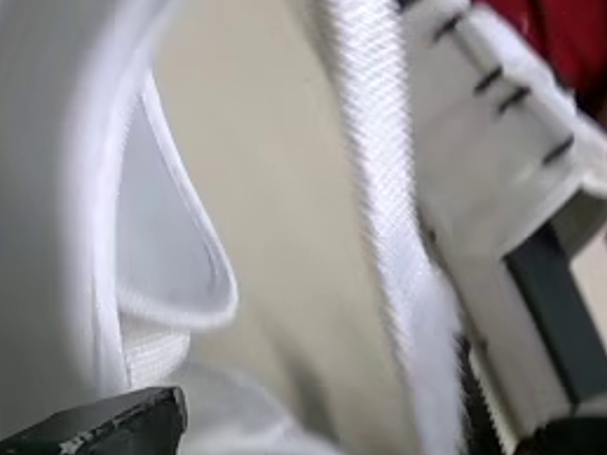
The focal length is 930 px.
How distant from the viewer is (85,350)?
0.348 ft

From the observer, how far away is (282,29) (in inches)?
14.01

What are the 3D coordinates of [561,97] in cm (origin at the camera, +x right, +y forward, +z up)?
(10.7, 38.1, 5.4)

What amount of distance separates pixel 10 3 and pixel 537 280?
310mm

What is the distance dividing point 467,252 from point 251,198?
0.122 m

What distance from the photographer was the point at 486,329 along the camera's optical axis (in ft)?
1.193

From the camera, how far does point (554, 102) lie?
0.371 metres

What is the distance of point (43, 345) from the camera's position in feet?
0.342

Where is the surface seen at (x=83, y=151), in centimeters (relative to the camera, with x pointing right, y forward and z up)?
(-2.3, 10.3, 0.8)

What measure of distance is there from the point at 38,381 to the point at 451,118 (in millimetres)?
287

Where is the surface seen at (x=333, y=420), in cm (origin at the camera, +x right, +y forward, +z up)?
(0.8, 25.3, -5.4)

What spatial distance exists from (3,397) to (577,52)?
0.920 meters

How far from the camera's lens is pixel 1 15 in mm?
95

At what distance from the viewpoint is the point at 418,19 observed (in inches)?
14.81

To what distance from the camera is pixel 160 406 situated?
0.297ft

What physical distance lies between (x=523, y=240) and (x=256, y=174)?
14.7 cm

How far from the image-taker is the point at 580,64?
951 mm
